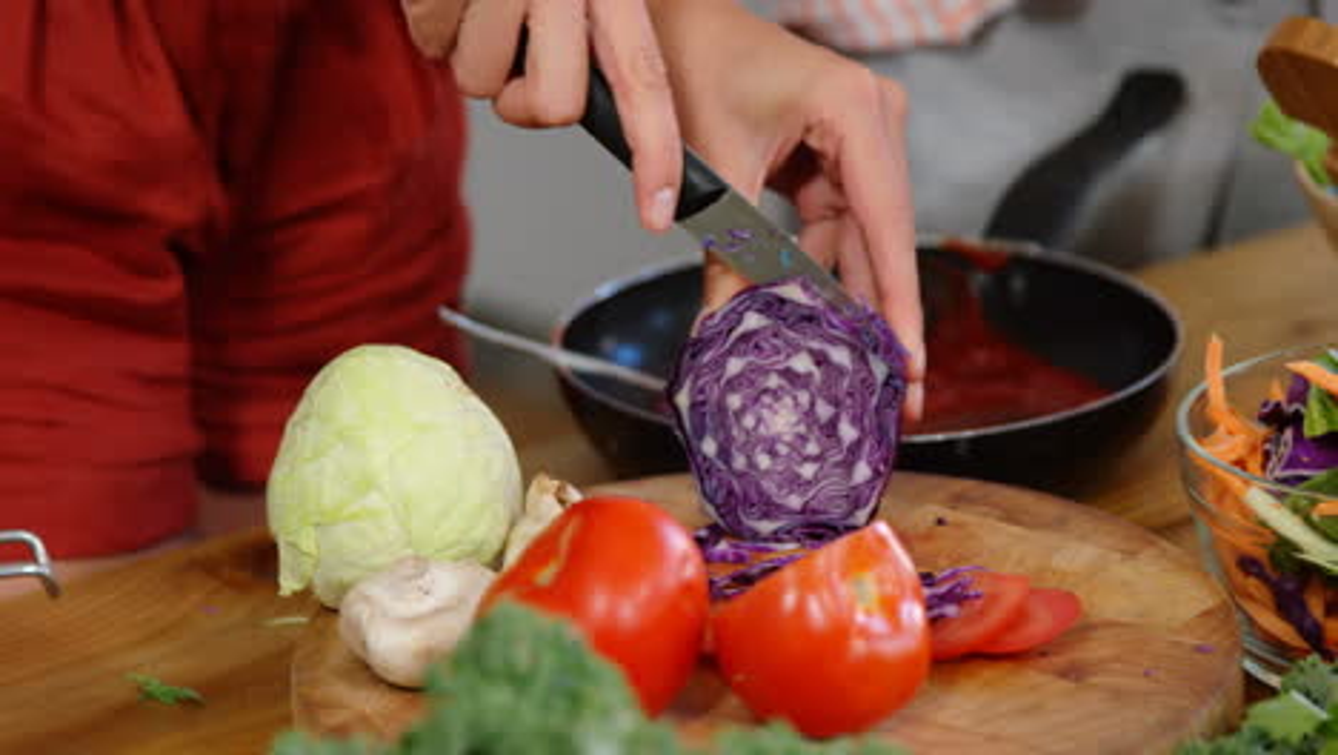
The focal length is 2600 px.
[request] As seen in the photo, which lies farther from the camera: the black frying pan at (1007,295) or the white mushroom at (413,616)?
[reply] The black frying pan
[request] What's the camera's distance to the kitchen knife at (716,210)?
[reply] 42.5 inches
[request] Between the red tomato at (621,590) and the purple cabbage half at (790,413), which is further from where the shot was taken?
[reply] The purple cabbage half
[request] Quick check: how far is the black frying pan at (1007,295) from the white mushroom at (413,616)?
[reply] 18.1 inches
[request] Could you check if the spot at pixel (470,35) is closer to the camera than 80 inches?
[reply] Yes
